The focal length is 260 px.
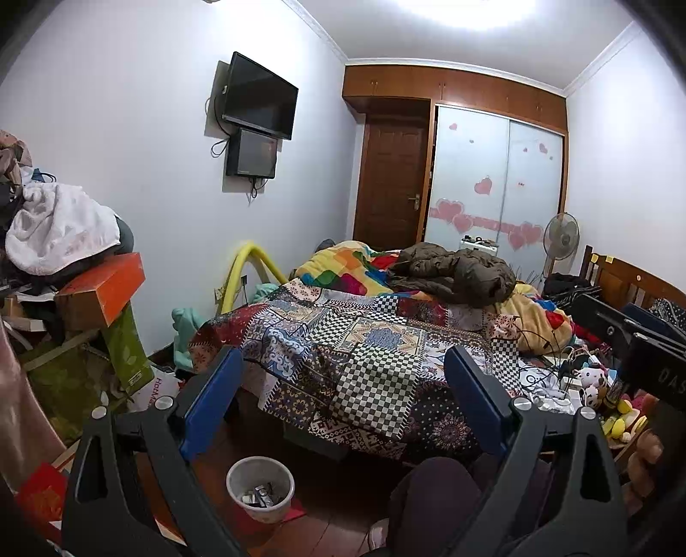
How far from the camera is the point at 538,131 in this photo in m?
1.886

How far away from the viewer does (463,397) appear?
10.5 cm

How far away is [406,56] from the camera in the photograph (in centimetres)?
205.4

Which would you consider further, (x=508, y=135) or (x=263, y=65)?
(x=508, y=135)

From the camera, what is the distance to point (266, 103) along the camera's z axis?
1351mm

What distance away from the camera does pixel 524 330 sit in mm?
884

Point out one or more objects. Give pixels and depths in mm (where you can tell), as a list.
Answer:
- white waste bin (260, 489): 596 mm
- brown jacket (455, 270): 992 mm
- patchwork quilt (365, 351): 729 mm
- orange box (103, 291)

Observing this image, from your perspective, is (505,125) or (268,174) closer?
(268,174)

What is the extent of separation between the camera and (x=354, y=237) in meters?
3.557

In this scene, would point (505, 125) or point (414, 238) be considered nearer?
point (505, 125)

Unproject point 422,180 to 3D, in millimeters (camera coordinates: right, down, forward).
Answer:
(977, -1195, 3020)

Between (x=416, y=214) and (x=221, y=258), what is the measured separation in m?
2.462

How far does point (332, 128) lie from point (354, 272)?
1962 mm

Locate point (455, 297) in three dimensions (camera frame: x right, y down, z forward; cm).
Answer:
(44.4, 8.5, 97.5)

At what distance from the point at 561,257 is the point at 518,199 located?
0.780 metres

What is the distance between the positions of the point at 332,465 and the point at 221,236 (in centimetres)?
133.8

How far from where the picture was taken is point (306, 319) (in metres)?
0.829

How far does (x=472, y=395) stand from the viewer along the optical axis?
0.320 feet
